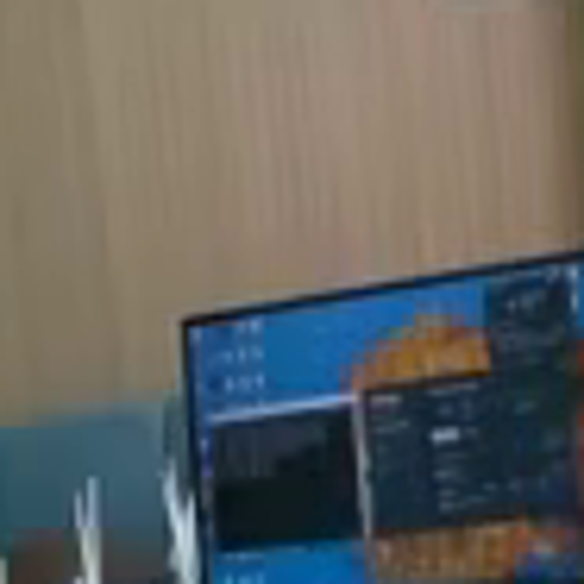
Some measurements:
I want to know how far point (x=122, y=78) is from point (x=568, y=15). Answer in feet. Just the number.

4.7

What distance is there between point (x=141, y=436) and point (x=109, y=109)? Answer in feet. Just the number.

2.7

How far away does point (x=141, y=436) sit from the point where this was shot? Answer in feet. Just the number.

8.7

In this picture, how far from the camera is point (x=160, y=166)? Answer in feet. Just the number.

9.3

